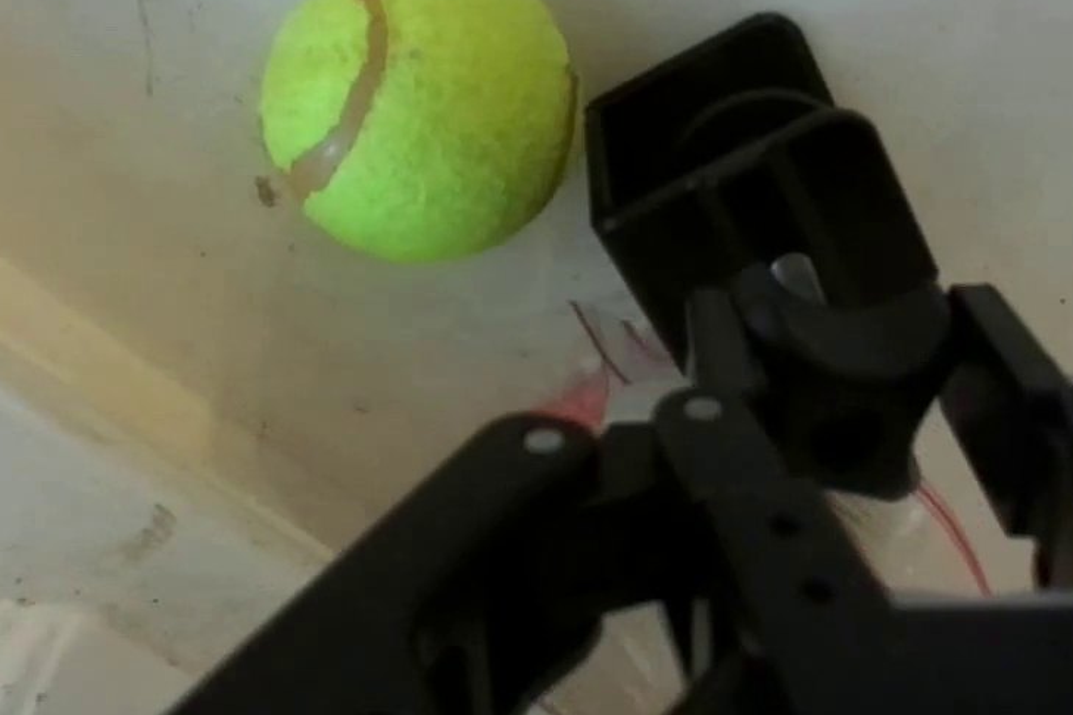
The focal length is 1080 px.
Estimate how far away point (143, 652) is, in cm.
21.8
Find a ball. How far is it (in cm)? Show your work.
Location: (420, 105)
Endpoints: (259, 106), (576, 106)
Apparent span = 576 - 259 = 317 px
Physical span ≈ 5.8 cm
Depth = focal length × physical span / apparent span = 1080 × 5.8 / 317 = 19.8 cm
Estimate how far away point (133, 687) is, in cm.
21.1
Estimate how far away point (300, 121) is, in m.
0.20
